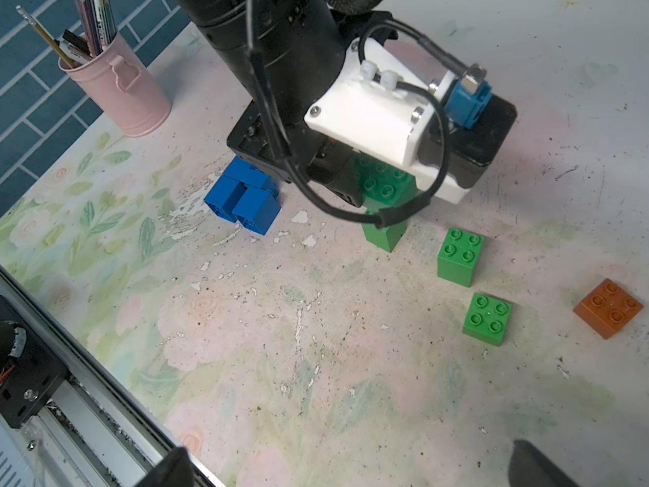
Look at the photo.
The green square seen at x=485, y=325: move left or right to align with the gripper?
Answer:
left
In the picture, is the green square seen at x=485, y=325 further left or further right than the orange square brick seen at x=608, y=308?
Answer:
left
